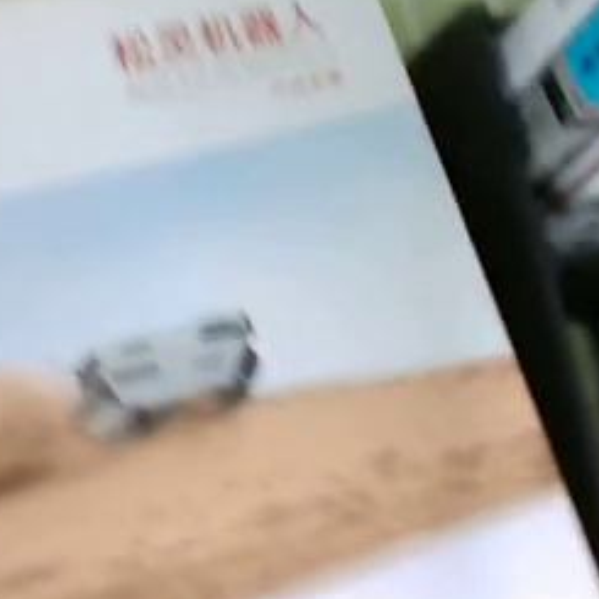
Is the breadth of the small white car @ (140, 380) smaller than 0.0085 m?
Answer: no
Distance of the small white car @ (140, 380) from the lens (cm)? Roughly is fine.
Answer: ~40 cm
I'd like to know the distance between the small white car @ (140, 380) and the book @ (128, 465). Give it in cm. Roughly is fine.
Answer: ~2 cm
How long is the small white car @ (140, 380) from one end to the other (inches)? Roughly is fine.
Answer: ~2 in
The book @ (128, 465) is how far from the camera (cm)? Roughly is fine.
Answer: ~39 cm
